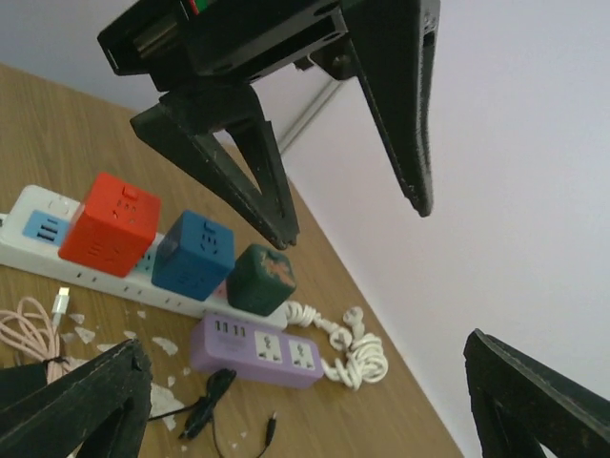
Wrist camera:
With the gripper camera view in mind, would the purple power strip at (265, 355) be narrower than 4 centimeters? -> Nope.
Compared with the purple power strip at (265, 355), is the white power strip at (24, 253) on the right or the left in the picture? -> Left.
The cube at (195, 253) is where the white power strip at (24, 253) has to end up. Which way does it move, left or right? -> Right.
